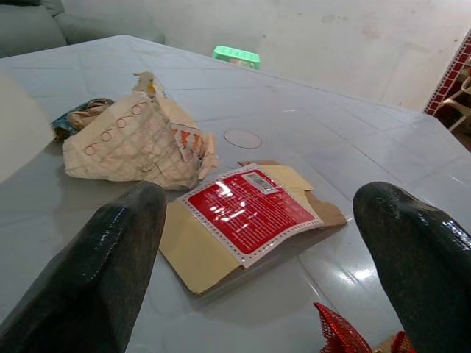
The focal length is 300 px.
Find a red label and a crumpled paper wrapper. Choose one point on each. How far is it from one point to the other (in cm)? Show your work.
Red label: at (243, 209), depth ≈ 22.6 cm
Crumpled paper wrapper: at (136, 147), depth ≈ 23.3 cm
Difference in the image plane ≈ 9.6 cm
Depth difference = 23.3 - 22.6 = 0.7 cm
Total distance = sqrt(difference in the image plane^2 + depth difference^2) = sqrt(9.6^2 + 0.7^2) = 9.6 cm
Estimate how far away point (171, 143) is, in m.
0.24
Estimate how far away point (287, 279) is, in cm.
19.7
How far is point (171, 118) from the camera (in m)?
0.24
